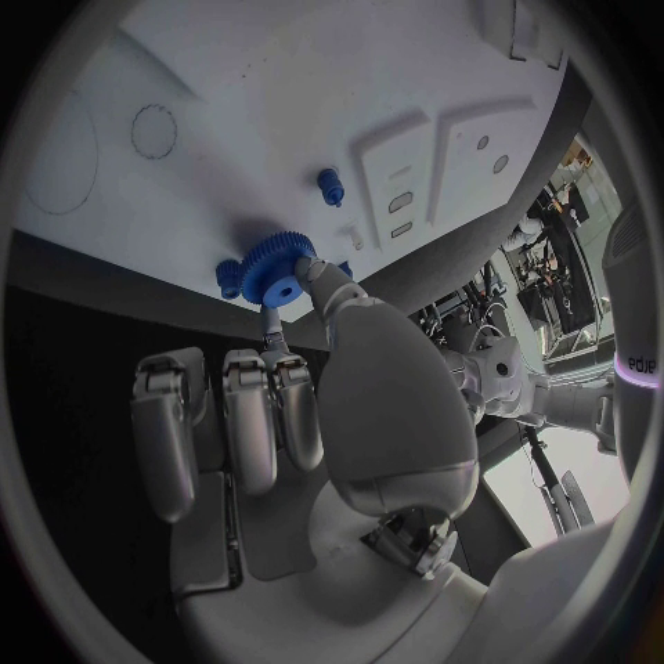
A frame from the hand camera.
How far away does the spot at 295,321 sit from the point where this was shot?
30.6 cm.
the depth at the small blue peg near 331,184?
9.9 cm.
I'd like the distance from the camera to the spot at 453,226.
19.6 cm.
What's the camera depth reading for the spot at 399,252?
22.0 cm.
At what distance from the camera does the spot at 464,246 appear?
28.7 cm.
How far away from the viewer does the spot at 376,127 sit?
8.2 cm.
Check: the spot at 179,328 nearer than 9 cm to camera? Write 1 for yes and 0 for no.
0
